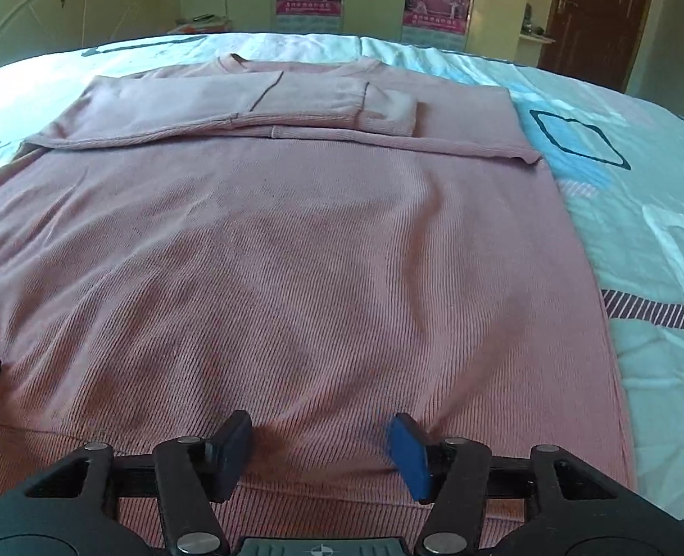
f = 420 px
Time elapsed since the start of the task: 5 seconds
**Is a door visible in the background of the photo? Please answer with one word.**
Yes

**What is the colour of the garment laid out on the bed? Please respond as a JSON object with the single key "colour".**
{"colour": "pink"}

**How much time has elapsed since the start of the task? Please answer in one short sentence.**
The elapsed time is 5 seconds.

**Estimate how far from the lens the spot located at column 40, row 16 is. Reply in plain English.**
Measured from the camera, the spot located at column 40, row 16 is 0.967 m away.

**Given the point at column 303, row 307 and the point at column 100, row 55, return the one closer to the camera. Reply in plain English.**
Looking at the point at column 303, row 307 and the point at column 100, row 55, the camera sits closer to the point at column 303, row 307.

**The point at column 51, row 315 is how far from the camera? Reply in plain English.**
The point at column 51, row 315 has a depth from the camera of 0.184 m.

**Between the point at column 182, row 382 and the point at column 448, row 18, which is at greater depth? Reply in plain English.**
Given the point at column 182, row 382 and the point at column 448, row 18, the farther one from the lens is the point at column 448, row 18.

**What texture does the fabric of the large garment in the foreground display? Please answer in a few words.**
Fine ribbed lines

